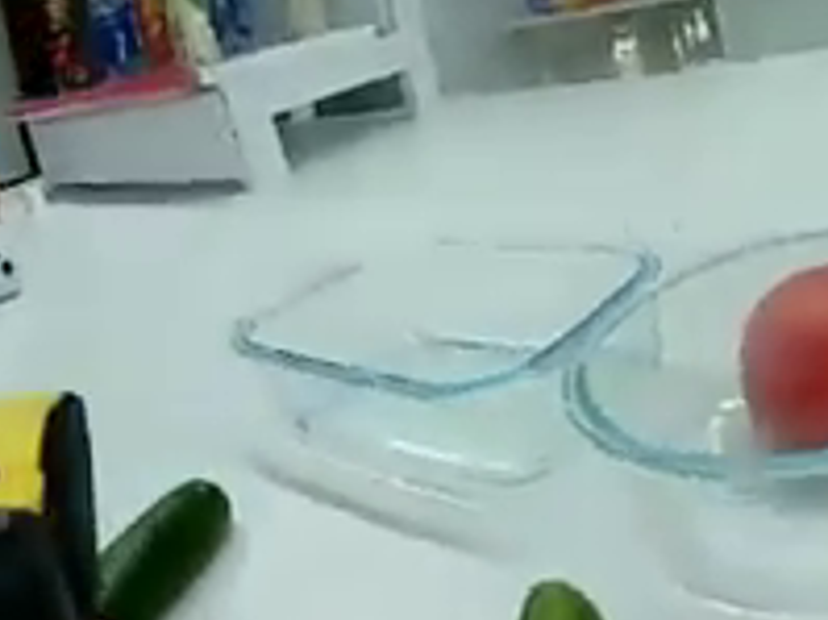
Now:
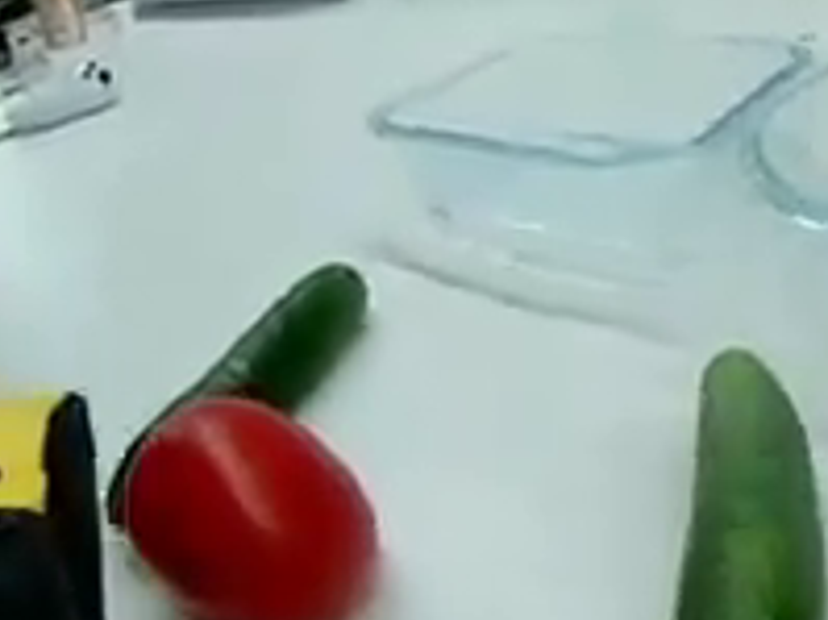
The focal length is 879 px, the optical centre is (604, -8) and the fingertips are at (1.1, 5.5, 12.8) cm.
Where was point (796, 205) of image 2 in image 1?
[616, 445]
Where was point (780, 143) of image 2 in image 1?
[612, 368]
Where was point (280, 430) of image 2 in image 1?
out of view
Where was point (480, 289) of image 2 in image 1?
[336, 504]
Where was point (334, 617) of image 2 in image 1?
out of view
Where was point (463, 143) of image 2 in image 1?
[311, 368]
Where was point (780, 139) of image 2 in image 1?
[613, 363]
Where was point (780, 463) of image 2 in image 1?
out of view
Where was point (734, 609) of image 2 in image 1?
out of view
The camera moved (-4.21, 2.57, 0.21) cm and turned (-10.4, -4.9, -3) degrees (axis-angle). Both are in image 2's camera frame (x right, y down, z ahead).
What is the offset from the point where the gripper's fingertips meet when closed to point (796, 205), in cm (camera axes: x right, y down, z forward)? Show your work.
In image 1: (616, 445)
Lens distortion: too large to triangulate
Estimated depth: about 25.1 cm
Right of the camera: about 5.7 cm
Down from the camera: about 6.3 cm
From the fingertips = (right, down, depth) - fingertips = (5.7, 6.3, 25.1) - (1.1, 5.5, 12.8) = (4.6, 0.8, 12.3) cm
Between the fingers? no
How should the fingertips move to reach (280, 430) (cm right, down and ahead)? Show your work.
In image 1: out of view, so can't triangulate
Estimated depth: about 19.9 cm
Right of the camera: about -8.5 cm
Down from the camera: about 11.5 cm
From the fingertips = (right, down, depth) - fingertips = (-8.5, 11.5, 19.9) - (1.1, 5.5, 12.8) = (-9.6, 6.0, 7.1) cm
Between the fingers? no
